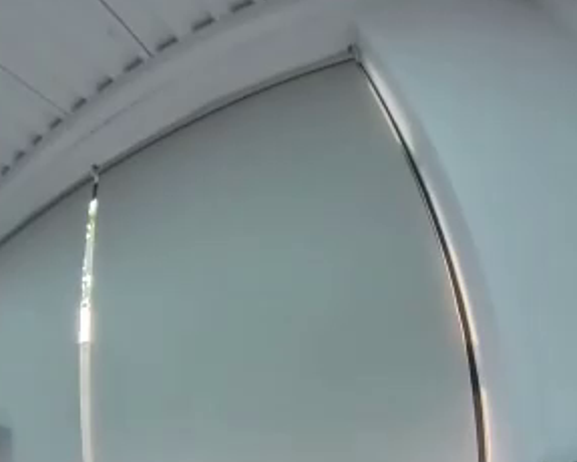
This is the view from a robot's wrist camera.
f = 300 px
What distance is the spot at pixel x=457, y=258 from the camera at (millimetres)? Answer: Around 1175 mm
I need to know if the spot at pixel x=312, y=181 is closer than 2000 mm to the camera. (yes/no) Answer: Yes
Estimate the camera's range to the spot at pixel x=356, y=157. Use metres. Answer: Around 1.554 m
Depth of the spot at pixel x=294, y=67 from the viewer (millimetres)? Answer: Around 1960 mm
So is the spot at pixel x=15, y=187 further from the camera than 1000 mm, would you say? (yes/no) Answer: Yes
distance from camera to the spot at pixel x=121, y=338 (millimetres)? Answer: Around 1422 mm
